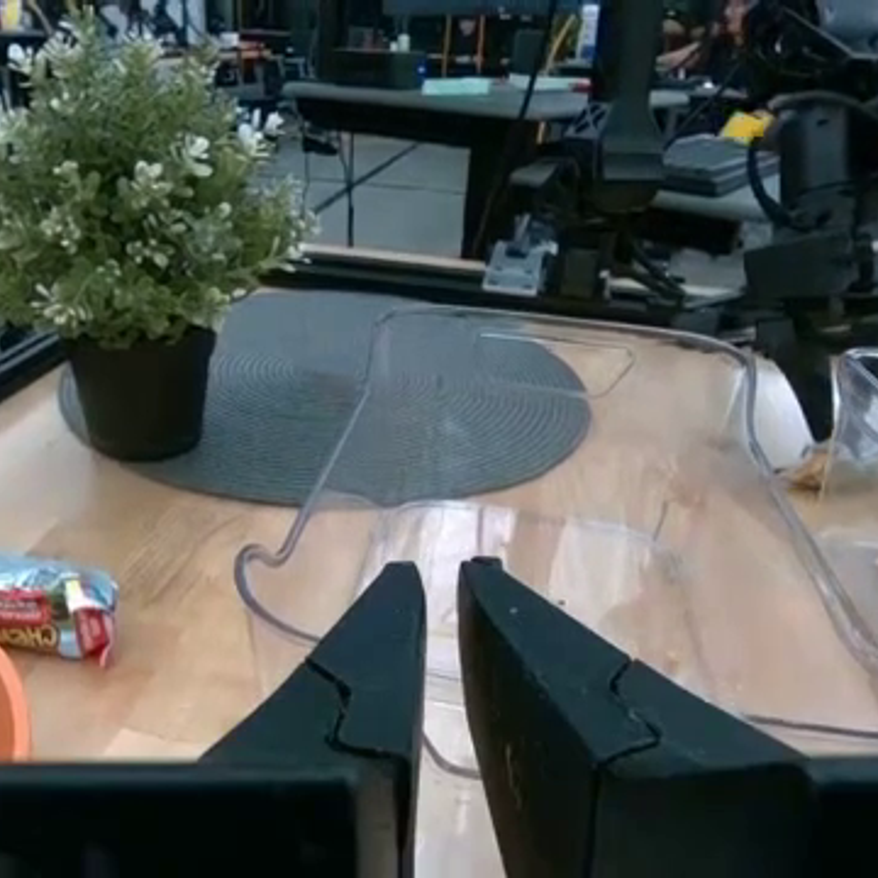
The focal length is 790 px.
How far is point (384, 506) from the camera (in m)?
0.439
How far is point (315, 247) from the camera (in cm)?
88.9
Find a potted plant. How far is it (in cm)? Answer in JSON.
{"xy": [118, 223], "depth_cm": 36.3}
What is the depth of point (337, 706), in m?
0.066
